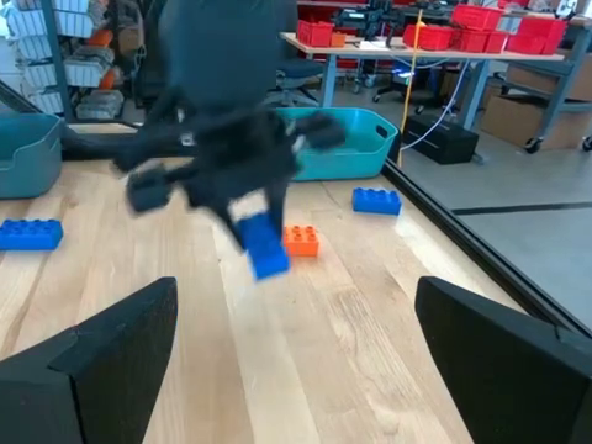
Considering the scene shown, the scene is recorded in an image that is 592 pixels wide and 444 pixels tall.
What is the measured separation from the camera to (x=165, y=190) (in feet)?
0.950

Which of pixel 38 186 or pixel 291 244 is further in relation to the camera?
pixel 38 186

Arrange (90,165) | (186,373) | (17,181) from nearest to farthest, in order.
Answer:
(186,373) < (17,181) < (90,165)

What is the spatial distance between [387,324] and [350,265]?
90 millimetres

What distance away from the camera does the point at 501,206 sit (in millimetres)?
2523

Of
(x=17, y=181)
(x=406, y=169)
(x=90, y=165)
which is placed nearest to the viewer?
(x=17, y=181)

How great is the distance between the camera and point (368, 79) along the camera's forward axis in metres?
4.099

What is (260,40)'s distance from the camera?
0.209 metres

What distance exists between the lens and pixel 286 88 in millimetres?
3503

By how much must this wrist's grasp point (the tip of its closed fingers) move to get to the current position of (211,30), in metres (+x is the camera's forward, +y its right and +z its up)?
(0.088, -0.043, 0.116)

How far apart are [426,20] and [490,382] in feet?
10.888

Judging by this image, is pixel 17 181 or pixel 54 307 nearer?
pixel 54 307

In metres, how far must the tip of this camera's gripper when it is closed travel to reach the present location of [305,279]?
0.316

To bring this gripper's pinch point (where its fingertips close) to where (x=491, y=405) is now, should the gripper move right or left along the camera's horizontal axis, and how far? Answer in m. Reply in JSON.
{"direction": "right", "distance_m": 0.038}

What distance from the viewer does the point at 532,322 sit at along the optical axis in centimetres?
8.0

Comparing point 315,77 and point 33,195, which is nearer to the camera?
point 33,195

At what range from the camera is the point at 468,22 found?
2637mm

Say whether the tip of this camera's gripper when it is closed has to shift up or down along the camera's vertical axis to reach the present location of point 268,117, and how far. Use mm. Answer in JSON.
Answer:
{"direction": "up", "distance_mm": 84}

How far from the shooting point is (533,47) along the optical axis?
2.803 meters

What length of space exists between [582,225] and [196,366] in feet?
8.914

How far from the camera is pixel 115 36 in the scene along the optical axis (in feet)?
9.713

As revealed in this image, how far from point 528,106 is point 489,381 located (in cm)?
388.9

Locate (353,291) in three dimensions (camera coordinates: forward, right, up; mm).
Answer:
(414, 57, -71)

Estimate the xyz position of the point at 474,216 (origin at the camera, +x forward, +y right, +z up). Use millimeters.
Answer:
(2383, 1011, 31)

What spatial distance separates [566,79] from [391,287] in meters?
3.438

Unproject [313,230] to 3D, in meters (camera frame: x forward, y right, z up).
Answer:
(0.466, 0.019, -0.009)

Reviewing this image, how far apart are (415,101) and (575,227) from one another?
195.1cm
